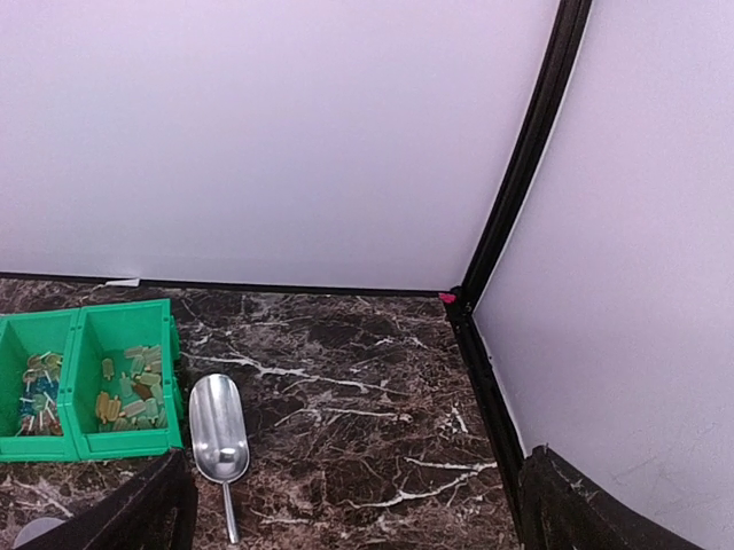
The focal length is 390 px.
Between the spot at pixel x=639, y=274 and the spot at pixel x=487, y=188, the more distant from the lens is the spot at pixel x=487, y=188.
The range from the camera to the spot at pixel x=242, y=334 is 52.6 cm.
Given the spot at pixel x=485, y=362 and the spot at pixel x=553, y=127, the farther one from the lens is the spot at pixel x=485, y=362.
